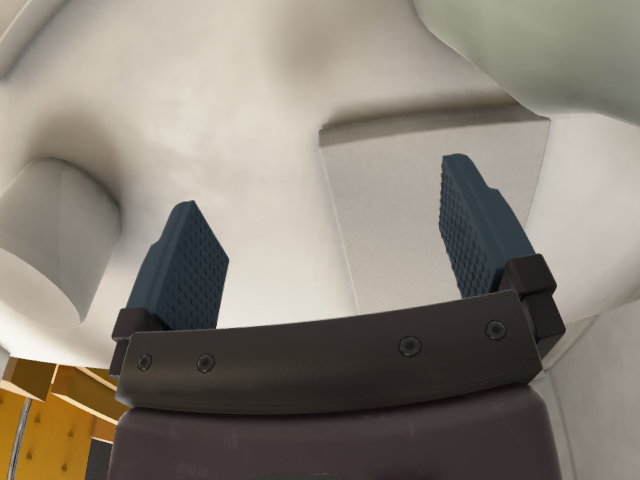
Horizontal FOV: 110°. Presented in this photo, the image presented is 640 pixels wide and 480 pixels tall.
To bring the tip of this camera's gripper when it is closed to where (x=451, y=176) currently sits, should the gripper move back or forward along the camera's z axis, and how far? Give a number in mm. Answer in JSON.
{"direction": "back", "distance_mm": 27}

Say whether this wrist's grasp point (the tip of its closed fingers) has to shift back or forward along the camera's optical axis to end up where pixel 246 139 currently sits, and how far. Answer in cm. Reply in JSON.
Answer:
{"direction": "forward", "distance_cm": 6.0}

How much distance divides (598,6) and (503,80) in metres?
0.04

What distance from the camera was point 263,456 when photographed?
5.0cm

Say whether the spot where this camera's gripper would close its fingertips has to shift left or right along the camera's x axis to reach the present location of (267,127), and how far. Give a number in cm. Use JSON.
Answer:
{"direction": "left", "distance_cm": 3.2}

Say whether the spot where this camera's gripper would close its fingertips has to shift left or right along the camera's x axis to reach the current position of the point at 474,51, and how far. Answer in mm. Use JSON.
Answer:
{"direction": "right", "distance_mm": 50}

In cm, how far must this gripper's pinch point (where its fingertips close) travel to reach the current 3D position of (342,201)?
7.1

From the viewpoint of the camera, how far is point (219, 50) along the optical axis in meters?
0.15

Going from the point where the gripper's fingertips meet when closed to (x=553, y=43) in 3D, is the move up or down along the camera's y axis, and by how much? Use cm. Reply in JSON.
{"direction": "up", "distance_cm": 3.8}

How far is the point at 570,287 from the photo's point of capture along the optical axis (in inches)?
12.72

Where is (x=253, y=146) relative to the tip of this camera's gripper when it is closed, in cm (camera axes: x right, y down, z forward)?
(-4.1, -4.6, 6.4)

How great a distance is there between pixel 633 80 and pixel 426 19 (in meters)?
0.11

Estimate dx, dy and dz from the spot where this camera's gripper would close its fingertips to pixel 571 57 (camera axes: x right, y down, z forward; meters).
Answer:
(0.060, -0.033, -0.076)

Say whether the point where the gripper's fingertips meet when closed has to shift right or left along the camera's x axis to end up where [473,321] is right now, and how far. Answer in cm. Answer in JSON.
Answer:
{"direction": "right", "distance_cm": 3.0}

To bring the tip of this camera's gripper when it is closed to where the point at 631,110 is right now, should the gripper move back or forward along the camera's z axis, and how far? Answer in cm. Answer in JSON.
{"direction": "back", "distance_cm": 8.4}

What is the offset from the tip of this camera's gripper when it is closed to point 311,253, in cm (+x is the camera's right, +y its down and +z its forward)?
(-0.8, 2.2, 13.7)

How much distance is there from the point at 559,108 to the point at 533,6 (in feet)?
0.11

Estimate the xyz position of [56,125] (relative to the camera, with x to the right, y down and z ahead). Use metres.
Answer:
(-0.182, -0.079, 0.169)

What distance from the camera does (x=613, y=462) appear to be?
1473mm

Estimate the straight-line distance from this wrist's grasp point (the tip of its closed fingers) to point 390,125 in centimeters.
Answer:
7.8
